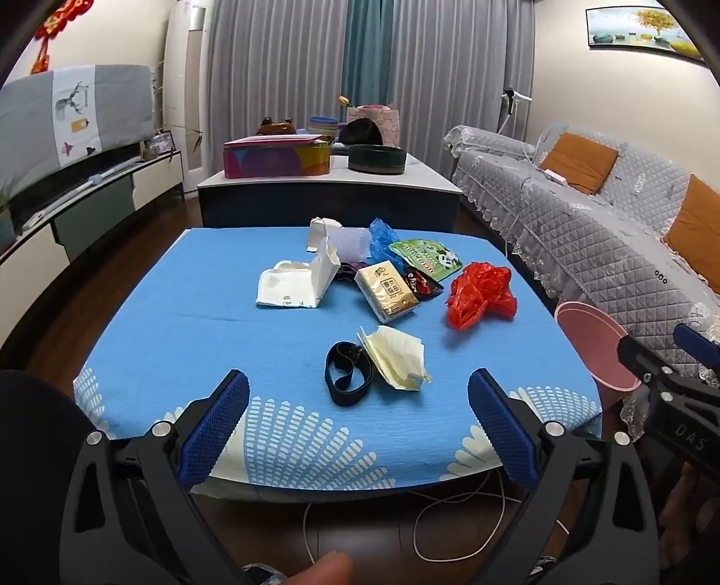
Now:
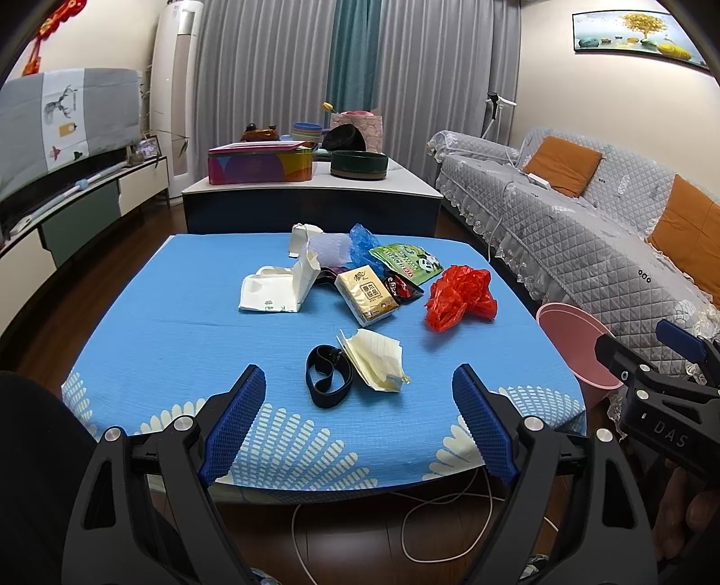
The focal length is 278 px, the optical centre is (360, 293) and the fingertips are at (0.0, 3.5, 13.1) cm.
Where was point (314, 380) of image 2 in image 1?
[334, 377]
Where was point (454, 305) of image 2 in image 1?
[475, 302]
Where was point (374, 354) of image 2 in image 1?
[395, 352]
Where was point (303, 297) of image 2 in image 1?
[322, 293]
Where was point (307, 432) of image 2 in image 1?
[325, 431]
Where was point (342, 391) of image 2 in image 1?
[362, 389]
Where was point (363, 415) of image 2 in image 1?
[384, 413]
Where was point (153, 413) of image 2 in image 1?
[167, 410]
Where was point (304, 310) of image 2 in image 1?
[323, 306]
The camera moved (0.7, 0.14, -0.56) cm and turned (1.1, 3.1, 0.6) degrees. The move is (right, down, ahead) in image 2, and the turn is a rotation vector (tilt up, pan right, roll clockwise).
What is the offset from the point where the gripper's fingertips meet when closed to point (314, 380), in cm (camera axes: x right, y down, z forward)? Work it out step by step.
In image 1: (334, 377)
Lens distortion: small
Corrected for the turn = (334, 377) rotated by (-1.1, -3.1, -0.6) degrees = (319, 384)
Disparity in x = 319 - 314 = 5 px, too small to triangulate
Estimated depth ~ 26.9 cm
Right of the camera ~ -4.7 cm
Down from the camera ~ 8.8 cm
Offset = (right, down, depth) - fingertips = (-4.7, 8.8, 26.9) - (0.0, 3.5, 13.1) = (-4.7, 5.3, 13.8) cm
Would closing now pinch that exact spot? no
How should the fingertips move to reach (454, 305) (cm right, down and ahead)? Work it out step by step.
In image 1: (475, 302)
Lens distortion: small
Corrected for the turn = (475, 302) rotated by (-1.1, -3.1, -0.6) degrees = (458, 306)
Disparity in x = 458 - 454 = 4 px, too small to triangulate
Estimated depth ~ 34.5 cm
Right of the camera ~ 12.1 cm
Down from the camera ~ 1.6 cm
Offset = (right, down, depth) - fingertips = (12.1, 1.6, 34.5) - (0.0, 3.5, 13.1) = (12.1, -1.9, 21.4) cm
Would closing now pinch that exact spot? no
